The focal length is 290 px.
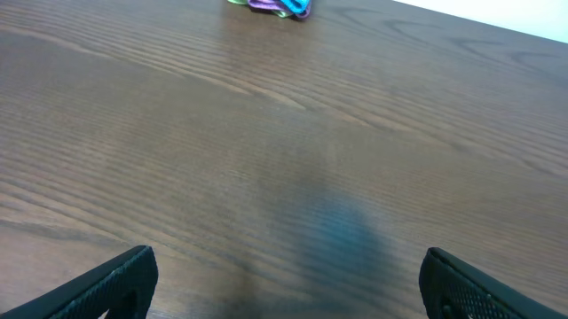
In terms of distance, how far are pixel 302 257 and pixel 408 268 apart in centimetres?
8.2

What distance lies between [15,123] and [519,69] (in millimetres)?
624

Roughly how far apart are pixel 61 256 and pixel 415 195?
278 millimetres

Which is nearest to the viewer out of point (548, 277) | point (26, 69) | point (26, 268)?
point (26, 268)

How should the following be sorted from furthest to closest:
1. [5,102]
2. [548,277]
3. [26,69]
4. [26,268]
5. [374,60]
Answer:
1. [374,60]
2. [26,69]
3. [5,102]
4. [548,277]
5. [26,268]

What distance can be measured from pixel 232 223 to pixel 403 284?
0.134m

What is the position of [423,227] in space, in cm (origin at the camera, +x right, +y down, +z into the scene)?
(11.6, 5.7, 24.2)

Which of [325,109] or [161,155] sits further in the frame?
[325,109]

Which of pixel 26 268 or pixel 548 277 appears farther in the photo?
pixel 548 277

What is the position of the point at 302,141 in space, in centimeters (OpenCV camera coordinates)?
(1.5, -1.8, 28.1)

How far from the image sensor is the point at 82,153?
23.9 cm

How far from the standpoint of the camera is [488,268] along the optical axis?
0.744 ft

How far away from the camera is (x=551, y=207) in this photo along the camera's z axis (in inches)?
10.78

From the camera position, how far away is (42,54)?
0.305 metres

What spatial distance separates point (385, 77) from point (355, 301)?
276 millimetres

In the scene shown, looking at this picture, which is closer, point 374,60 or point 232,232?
point 232,232

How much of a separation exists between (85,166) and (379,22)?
1.463 ft

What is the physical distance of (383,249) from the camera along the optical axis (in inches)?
8.84

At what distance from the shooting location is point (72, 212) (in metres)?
0.209

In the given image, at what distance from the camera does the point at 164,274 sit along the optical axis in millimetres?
192

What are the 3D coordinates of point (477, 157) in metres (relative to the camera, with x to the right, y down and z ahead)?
(0.201, -0.003, 0.301)

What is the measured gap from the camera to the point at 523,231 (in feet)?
0.828

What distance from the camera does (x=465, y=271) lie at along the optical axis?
0.074 meters
